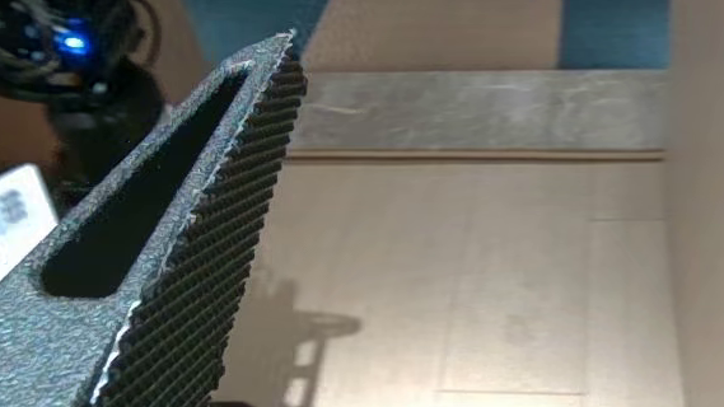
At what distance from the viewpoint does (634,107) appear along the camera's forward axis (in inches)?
56.75

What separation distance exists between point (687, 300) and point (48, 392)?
0.975 m

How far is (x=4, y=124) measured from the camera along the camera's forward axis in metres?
1.557

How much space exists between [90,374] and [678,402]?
108.8cm

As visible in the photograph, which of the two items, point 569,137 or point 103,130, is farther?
point 569,137

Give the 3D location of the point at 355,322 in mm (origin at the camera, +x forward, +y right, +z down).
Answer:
(1282, -6, 174)

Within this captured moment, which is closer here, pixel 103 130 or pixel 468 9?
pixel 103 130

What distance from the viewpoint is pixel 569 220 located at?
4.276ft

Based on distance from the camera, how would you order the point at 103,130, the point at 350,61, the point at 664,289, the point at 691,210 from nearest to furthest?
the point at 103,130, the point at 691,210, the point at 664,289, the point at 350,61

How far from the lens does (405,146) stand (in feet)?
4.917

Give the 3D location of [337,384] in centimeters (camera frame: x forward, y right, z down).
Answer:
(121.8, -2.9, 25.0)

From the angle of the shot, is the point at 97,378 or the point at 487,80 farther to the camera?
the point at 487,80

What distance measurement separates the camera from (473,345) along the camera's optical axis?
119.7 centimetres

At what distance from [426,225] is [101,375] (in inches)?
51.48

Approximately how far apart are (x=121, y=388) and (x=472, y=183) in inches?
53.26

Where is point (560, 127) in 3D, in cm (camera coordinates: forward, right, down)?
(144.5, 35.2, -13.5)

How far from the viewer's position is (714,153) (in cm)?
69.1

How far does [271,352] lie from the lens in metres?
1.289

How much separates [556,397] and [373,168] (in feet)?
1.852

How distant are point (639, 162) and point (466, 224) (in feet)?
1.029

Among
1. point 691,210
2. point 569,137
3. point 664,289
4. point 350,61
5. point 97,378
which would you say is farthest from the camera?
point 350,61

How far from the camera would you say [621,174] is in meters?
1.338

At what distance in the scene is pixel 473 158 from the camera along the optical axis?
4.749 feet
